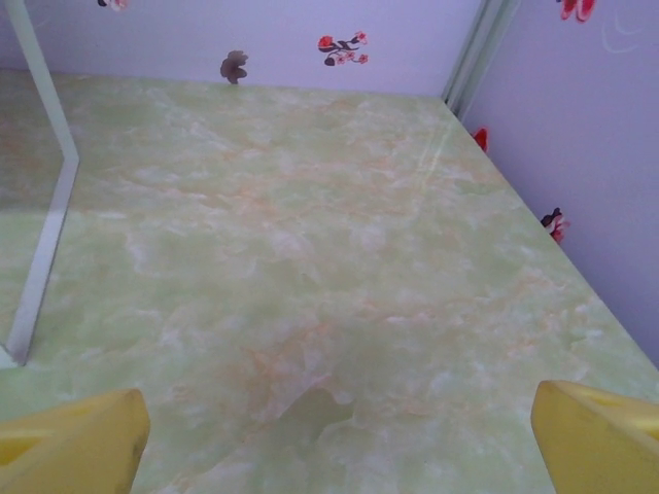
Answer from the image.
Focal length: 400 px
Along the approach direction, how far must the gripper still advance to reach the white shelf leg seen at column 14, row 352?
~4.7 inches
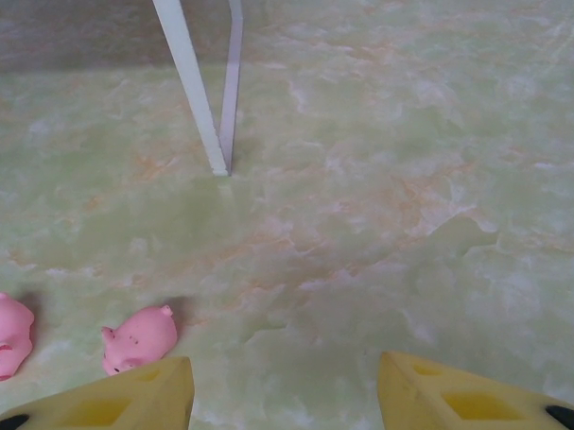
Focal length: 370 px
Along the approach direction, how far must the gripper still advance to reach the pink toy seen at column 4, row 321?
~4.1 inches
